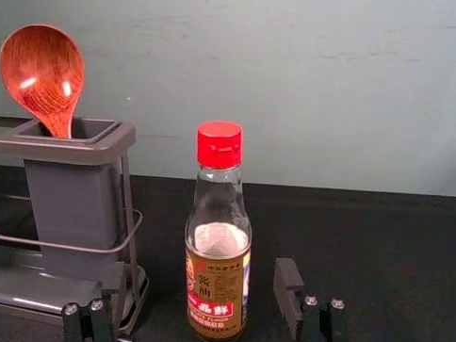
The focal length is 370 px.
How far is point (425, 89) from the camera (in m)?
0.73
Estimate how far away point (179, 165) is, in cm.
88.7
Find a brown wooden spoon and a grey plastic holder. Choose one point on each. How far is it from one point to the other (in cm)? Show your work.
Brown wooden spoon: at (42, 74), depth ~ 28.4 cm
Grey plastic holder: at (58, 150), depth ~ 24.2 cm
Gap in the image plane ~ 6.2 cm
Depth gap = 28.4 - 24.2 = 4.2 cm
Total distance = sqrt(gap in the image plane**2 + depth gap**2) = sqrt(6.2**2 + 4.2**2) = 7.5 cm
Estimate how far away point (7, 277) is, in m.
0.34
